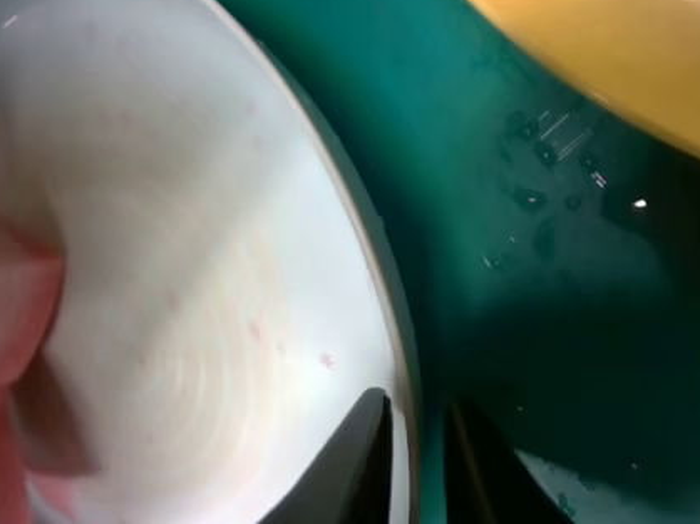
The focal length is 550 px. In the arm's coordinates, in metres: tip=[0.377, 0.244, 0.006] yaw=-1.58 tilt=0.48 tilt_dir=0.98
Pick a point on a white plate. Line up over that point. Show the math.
White plate: pixel (94, 113)
Where the gripper would land: (427, 404)
Offset right in the picture ≈ -0.085 m
Offset up in the picture ≈ 0.053 m
Picture right, in the arm's axes = (cos(yaw), sin(yaw)) = (cos(-1.58), sin(-1.58)) = (-0.009, -1.000)
Picture up, in the arm's axes = (-sin(yaw), cos(yaw)) = (1.000, -0.009)
Move = offset right * picture right + offset up * picture up = -0.085 * (-0.009, -1.000) + 0.053 * (1.000, -0.009) = (0.054, 0.085) m
New position = tip + move = (0.377, 0.244) + (0.054, 0.085) = (0.431, 0.329) m
Length of the move = sqrt(0.054^2 + 0.085^2) = 0.101 m
Lined up already (within 0.02 m)? 0.101 >= 0.02, so no
